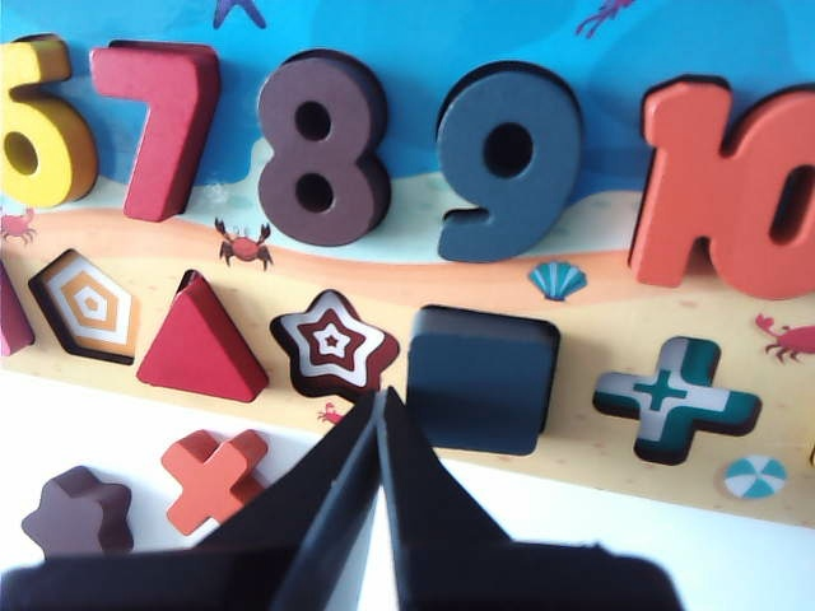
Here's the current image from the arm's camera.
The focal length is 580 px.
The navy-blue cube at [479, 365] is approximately 0.036 meters in width.
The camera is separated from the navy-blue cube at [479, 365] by 0.149 meters.
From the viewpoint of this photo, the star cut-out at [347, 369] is 0.175 meters away.
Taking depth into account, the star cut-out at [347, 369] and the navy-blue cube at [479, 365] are 0.046 meters apart.
